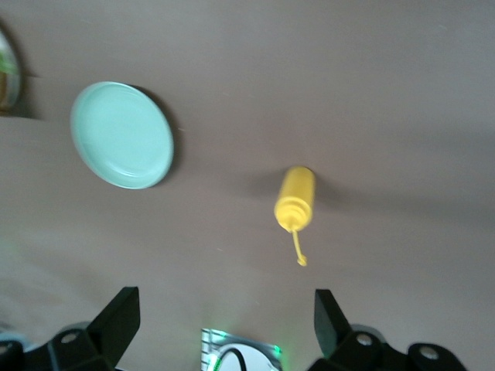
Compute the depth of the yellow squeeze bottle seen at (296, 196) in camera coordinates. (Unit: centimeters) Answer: 40.5
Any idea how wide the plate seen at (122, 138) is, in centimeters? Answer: 20.7
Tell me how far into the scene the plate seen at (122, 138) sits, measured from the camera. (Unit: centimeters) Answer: 56.7
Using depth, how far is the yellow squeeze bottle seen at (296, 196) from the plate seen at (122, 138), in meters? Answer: 0.361
